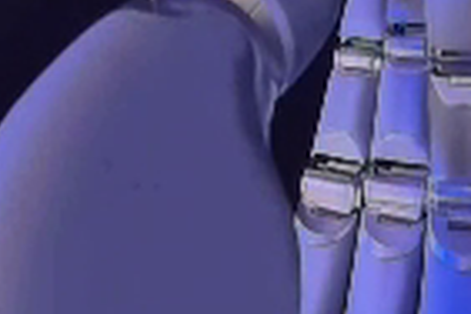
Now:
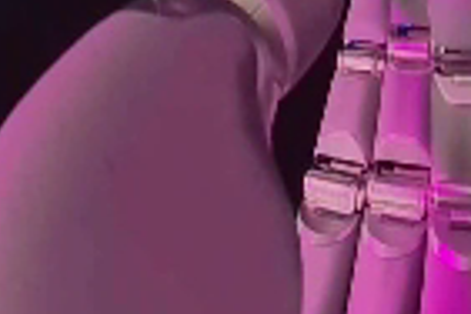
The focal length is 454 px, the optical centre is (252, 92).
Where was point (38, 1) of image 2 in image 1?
out of view
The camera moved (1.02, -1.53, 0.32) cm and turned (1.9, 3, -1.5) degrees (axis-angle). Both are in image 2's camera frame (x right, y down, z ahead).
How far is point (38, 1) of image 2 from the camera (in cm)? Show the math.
In image 1: out of view, so can't triangulate
Estimated depth: about 74.5 cm
